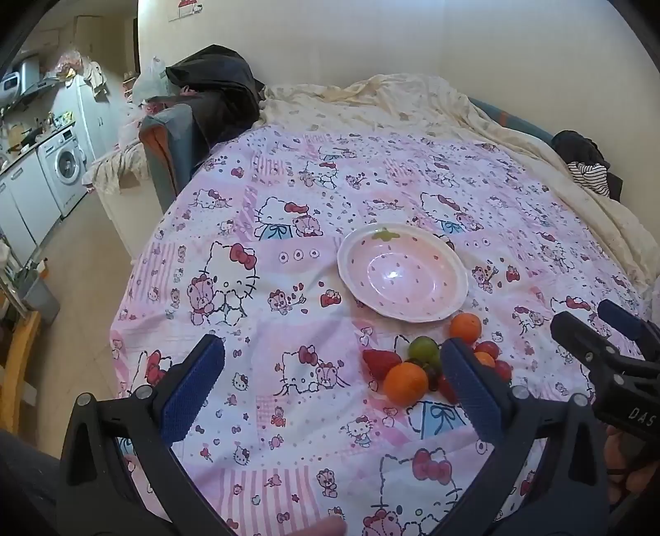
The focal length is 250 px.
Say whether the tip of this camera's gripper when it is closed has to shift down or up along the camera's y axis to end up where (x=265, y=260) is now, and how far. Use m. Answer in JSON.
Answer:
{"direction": "up", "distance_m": 0.041}

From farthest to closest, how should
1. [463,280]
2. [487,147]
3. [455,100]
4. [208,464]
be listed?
1. [455,100]
2. [487,147]
3. [463,280]
4. [208,464]

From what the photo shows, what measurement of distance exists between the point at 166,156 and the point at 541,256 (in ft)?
2.612

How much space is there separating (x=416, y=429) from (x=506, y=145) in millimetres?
1161

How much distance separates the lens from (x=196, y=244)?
1.120ft

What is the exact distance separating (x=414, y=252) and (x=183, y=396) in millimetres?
399

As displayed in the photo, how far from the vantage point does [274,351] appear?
25.7cm

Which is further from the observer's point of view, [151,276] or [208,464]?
[151,276]

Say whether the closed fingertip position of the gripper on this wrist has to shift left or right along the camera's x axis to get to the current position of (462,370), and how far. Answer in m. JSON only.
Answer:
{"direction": "right", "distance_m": 0.052}

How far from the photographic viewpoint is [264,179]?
1.671 ft

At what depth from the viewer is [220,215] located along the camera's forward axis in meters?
0.393

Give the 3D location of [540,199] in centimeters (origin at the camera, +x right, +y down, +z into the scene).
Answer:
(67.5, -21.1, 59.4)

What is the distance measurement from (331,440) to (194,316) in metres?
0.213

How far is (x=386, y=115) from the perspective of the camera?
112.1 centimetres

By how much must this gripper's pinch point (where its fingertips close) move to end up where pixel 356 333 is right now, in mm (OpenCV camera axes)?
(30, 47, 162)

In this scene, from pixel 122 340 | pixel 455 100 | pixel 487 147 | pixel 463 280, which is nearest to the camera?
pixel 122 340

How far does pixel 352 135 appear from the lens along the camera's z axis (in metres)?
0.855

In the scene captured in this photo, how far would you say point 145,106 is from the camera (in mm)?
546

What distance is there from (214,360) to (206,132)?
690mm

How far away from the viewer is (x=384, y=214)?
0.454 metres

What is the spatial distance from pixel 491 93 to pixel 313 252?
1.533 metres

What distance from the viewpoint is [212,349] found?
9.6 centimetres

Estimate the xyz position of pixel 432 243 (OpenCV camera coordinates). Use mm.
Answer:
(172, -36, 408)

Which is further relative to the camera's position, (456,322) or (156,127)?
(156,127)

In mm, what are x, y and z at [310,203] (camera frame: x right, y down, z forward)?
(-40, -115, 471)

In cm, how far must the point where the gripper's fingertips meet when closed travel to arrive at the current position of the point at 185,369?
7.6

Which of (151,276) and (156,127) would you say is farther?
(156,127)
